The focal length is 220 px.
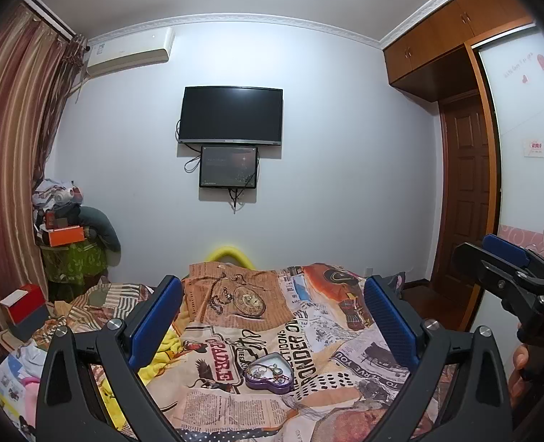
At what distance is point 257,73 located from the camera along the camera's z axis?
4.696 feet

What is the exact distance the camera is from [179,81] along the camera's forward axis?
1350mm

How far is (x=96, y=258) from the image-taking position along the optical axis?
1.256m

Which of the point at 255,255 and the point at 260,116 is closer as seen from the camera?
the point at 260,116

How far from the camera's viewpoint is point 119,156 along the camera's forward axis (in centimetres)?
136.3

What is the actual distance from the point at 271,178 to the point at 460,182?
179.2 centimetres

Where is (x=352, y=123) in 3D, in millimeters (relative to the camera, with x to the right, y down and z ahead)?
(664, -802, 1602)

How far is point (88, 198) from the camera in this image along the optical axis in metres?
1.352

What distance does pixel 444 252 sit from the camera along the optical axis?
5.606ft

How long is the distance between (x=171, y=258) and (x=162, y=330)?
1636 millimetres

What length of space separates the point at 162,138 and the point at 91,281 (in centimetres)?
110.3

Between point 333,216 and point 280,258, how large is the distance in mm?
527

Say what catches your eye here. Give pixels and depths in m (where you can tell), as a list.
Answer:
- heart-shaped jewelry tin [270, 374]: 0.375 m
- newspaper-print bedspread [237, 408]
- crumpled yellow cloth [161, 357]: 0.431 m
- wall-mounted TV [231, 115]: 1.391 m

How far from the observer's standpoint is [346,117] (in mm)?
1587

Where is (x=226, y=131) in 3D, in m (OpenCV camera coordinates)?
(-0.315, -0.613, 1.403)

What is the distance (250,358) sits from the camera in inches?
17.25

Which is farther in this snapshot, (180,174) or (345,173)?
(345,173)

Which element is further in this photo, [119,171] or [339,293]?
[119,171]
